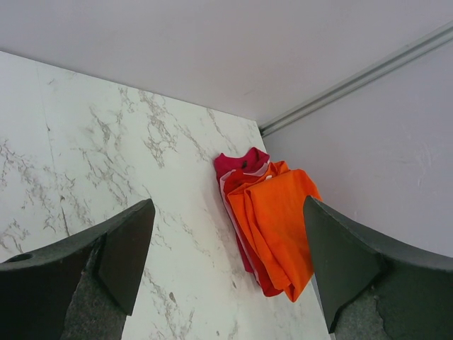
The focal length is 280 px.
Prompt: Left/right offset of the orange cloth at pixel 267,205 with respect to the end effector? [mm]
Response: Right: 65mm.

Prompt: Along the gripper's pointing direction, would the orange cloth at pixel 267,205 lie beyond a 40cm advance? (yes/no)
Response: No.

